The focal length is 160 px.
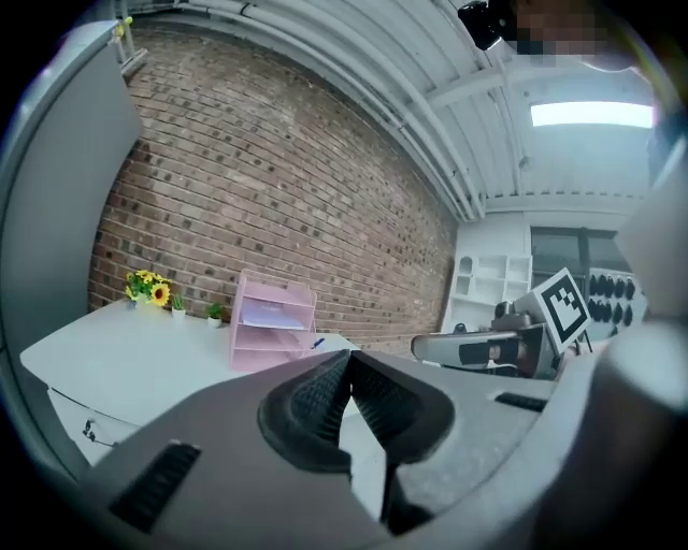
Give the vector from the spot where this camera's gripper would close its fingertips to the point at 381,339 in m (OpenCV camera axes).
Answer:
(0.309, 0.561, 1.265)

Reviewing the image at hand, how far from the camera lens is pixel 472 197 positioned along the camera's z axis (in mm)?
1640

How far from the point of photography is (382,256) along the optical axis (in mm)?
1281

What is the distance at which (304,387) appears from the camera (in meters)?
0.060

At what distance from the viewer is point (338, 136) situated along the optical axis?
94.2 centimetres

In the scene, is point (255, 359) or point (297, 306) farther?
point (297, 306)

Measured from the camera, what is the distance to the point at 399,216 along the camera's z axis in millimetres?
1384

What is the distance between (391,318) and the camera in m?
1.434

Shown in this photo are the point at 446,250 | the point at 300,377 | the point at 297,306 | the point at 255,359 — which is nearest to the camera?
the point at 300,377

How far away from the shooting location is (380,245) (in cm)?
125.6

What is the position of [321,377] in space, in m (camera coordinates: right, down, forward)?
(-0.012, 0.053, 0.072)

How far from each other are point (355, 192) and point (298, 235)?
0.525 meters

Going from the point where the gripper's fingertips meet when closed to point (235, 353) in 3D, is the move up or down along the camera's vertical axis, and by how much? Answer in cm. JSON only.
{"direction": "down", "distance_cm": 22.5}

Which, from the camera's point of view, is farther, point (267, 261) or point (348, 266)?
point (348, 266)

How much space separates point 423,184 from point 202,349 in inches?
87.58

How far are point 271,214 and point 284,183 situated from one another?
19.2cm

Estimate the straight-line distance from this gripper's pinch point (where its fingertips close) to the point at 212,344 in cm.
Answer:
64.0

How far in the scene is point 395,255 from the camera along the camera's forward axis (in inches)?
54.37

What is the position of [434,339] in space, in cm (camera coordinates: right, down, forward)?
(9.0, 6.9, 14.5)

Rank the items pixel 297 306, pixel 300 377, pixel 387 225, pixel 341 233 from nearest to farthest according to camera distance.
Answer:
pixel 300 377 → pixel 297 306 → pixel 341 233 → pixel 387 225

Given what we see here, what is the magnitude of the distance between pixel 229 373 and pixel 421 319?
193.3 centimetres

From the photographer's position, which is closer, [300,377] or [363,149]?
[300,377]

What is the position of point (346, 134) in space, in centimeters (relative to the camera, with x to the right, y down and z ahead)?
(0.7, -100.4, 98.0)

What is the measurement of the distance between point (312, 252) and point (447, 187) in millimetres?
1943

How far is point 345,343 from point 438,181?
6.948 ft

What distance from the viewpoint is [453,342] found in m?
0.134

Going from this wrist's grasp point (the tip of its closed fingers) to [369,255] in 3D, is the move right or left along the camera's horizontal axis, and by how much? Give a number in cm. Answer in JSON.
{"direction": "right", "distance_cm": 16.8}
